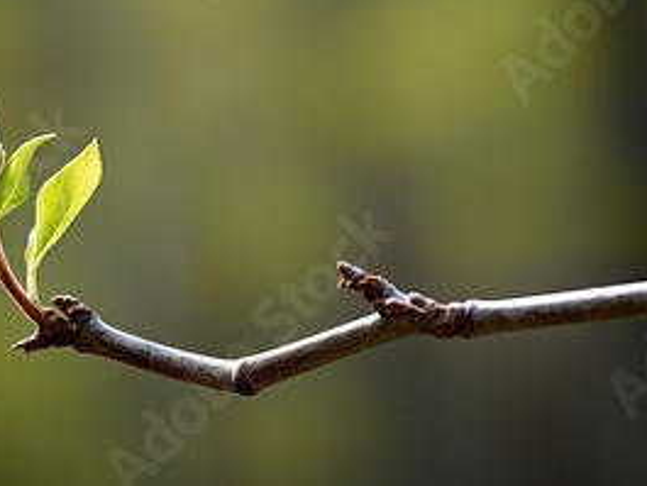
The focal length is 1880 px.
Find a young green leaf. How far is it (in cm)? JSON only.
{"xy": [62, 206], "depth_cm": 24.5}
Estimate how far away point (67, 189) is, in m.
0.24
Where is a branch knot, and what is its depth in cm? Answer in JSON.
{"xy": [57, 326], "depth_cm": 23.4}
